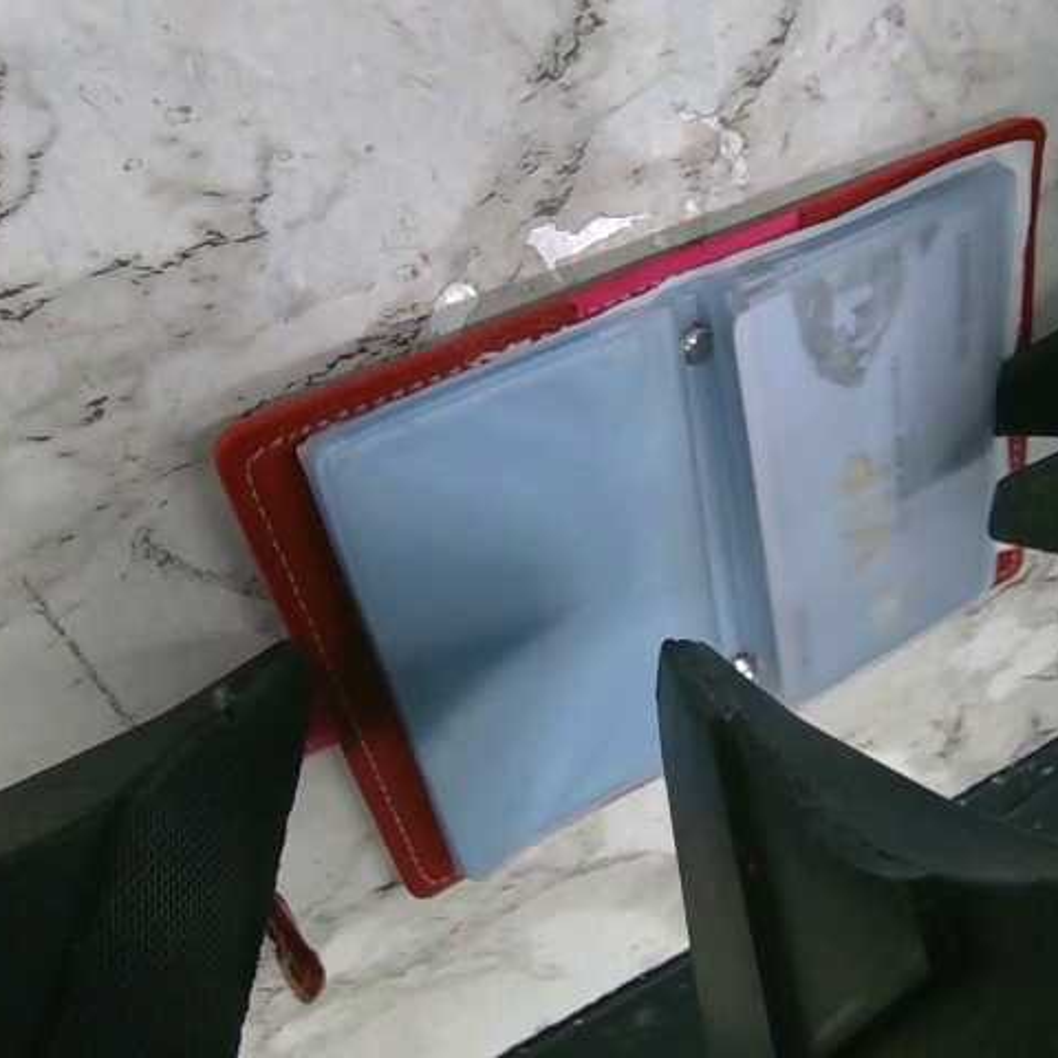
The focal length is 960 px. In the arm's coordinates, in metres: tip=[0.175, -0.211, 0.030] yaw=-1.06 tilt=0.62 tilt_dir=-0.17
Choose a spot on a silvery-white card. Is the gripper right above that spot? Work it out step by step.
Silvery-white card: pixel (873, 309)
Going straight down, the gripper lands at: (459, 631)
Gap right in the picture ~ 0.074 m
Gap up in the picture ~ 0.048 m
Picture right, in the arm's axes = (cos(yaw), sin(yaw)) = (cos(-1.06), sin(-1.06)) = (0.489, -0.872)
Picture up, in the arm's axes = (-sin(yaw), cos(yaw)) = (0.872, 0.489)
Move = gap right * picture right + gap up * picture up = 0.074 * (0.489, -0.872) + 0.048 * (0.872, 0.489) = (0.078, -0.041) m
New position = tip + move = (0.175, -0.211) + (0.078, -0.041) = (0.253, -0.252) m
Length of the move = sqrt(0.078**2 + (-0.041)**2) = 0.088 m
Lined up (within 0.02 m)? 0.088 >= 0.02, so no
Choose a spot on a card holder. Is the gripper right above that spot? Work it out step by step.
Card holder: pixel (704, 472)
Going straight down, the gripper lands at: (459, 631)
Gap right in the picture ~ 0.046 m
Gap up in the picture ~ 0.020 m
Picture right, in the arm's axes = (cos(yaw), sin(yaw)) = (cos(-1.06), sin(-1.06)) = (0.489, -0.872)
Picture up, in the arm's axes = (-sin(yaw), cos(yaw)) = (0.872, 0.489)
Move = gap right * picture right + gap up * picture up = 0.046 * (0.489, -0.872) + 0.020 * (0.872, 0.489) = (0.040, -0.030) m
New position = tip + move = (0.175, -0.211) + (0.040, -0.030) = (0.215, -0.241) m
Length of the move = sqrt(0.040**2 + (-0.030)**2) = 0.050 m
Lined up (within 0.02 m)? 0.050 >= 0.02, so no
